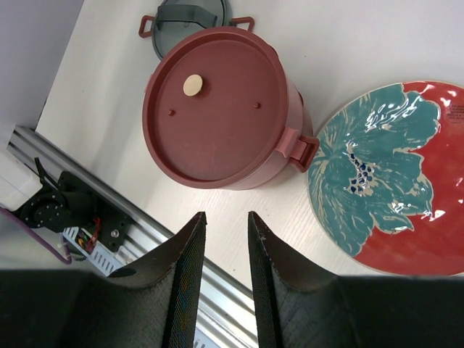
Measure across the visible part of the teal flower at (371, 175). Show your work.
True size: about 17.3 cm
Endpoints: (366, 239), (379, 89)
Apparent size = sqrt((379 - 366)^2 + (239 - 89)^2) = 151 px
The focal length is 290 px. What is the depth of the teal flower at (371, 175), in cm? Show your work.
Distance = focal length * true size / apparent size = 290 * 17.3 / 151 = 33.2 cm
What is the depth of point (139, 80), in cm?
50.1
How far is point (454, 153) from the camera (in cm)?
30.1
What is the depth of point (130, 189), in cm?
49.6
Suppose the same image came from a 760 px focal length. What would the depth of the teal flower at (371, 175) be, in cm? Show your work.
Distance = focal length * true size / apparent size = 760 * 17.3 / 151 = 87.1 cm
